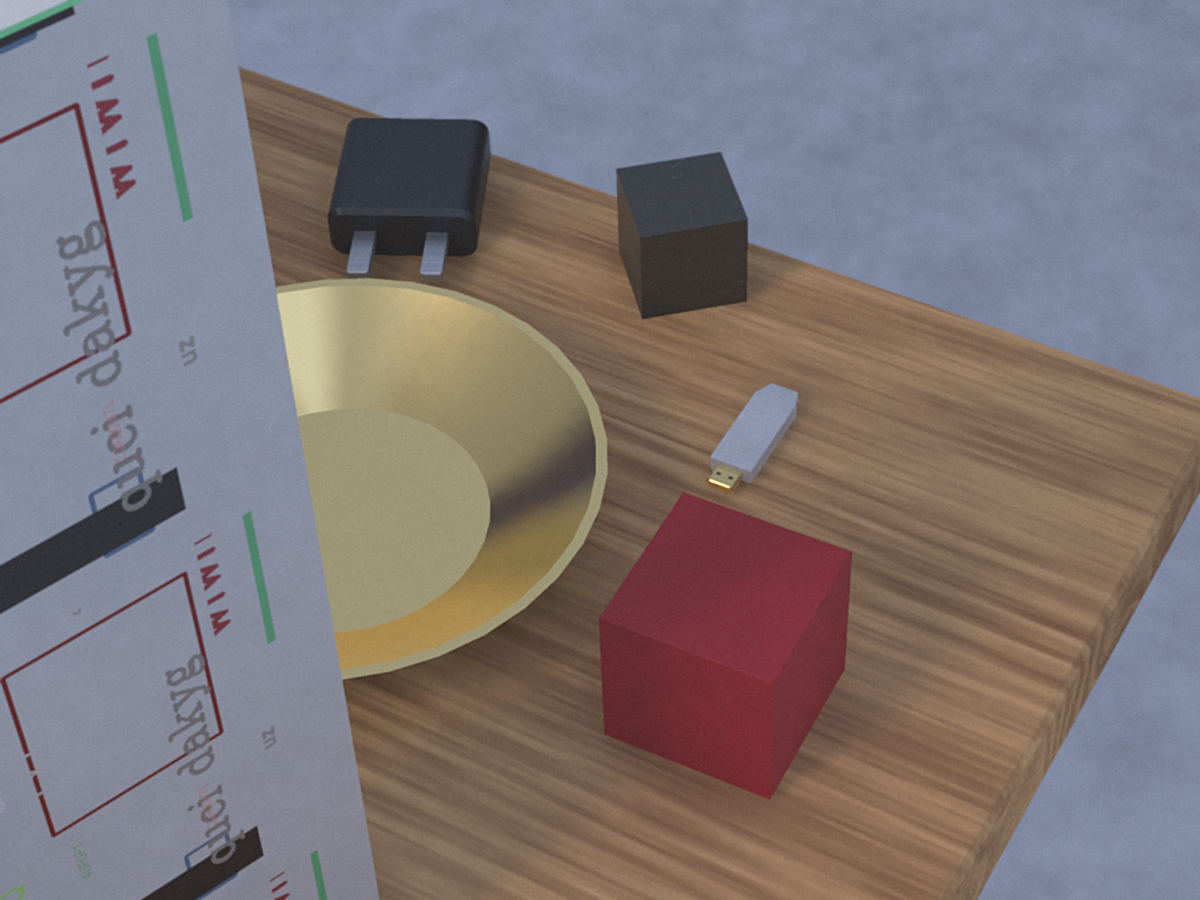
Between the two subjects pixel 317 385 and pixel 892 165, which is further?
pixel 892 165

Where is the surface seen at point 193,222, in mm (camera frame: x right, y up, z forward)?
(-66, 37, 397)

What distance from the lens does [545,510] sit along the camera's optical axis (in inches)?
25.63

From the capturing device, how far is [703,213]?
2.318 feet

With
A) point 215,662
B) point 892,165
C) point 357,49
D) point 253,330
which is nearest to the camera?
point 253,330

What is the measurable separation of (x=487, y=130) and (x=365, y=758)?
233mm

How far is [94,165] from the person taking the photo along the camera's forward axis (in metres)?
0.377

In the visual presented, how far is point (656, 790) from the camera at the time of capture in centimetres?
60.3

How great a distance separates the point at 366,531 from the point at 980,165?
1452 mm

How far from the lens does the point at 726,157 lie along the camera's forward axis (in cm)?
205.6

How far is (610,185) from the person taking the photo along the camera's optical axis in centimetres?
203.5

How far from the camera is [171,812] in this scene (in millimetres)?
482

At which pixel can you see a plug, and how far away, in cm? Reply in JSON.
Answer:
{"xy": [752, 437], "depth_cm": 68.0}

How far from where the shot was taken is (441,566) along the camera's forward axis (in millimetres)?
652

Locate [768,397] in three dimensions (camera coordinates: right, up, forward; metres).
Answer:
(0.048, 0.015, 0.691)

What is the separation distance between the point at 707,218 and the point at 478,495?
108 mm

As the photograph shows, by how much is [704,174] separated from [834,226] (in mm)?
1285

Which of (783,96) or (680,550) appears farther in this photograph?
(783,96)
